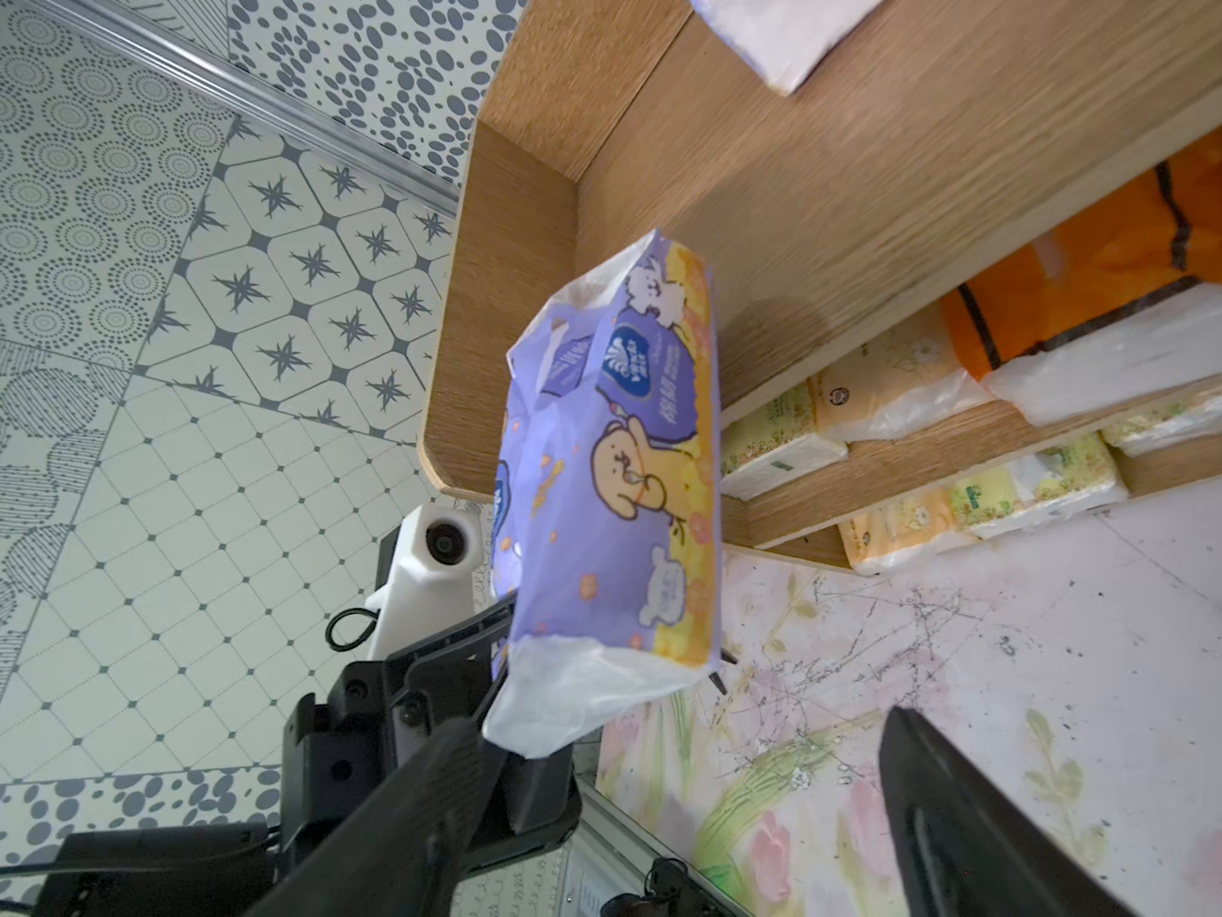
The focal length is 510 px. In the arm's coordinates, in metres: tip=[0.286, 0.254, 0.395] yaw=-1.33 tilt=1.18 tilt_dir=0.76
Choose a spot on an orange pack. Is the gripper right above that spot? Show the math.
Orange pack: pixel (1123, 260)
Going straight down, the gripper lands at: (1160, 734)
Error right in the image ≈ 0.080 m (as if seen from straight overhead; perspective puts the point's pixel left of the landing spot)
Error up in the image ≈ 0.136 m
Image right, in the arm's axes = (cos(yaw), sin(yaw)) = (cos(-1.33), sin(-1.33)) = (0.238, -0.971)
Image up, in the arm's axes = (-sin(yaw), cos(yaw)) = (0.971, 0.238)
Move = error right × image right + error up × image up = 0.080 × (0.238, -0.971) + 0.136 × (0.971, 0.238) = (0.151, -0.045) m
New position = tip + move = (0.286, 0.254) + (0.151, -0.045) = (0.437, 0.209) m
Length of the move = √(0.151² + (-0.045)²) = 0.158 m
Lined up (within 0.02 m)? 0.158 ≥ 0.02, so no
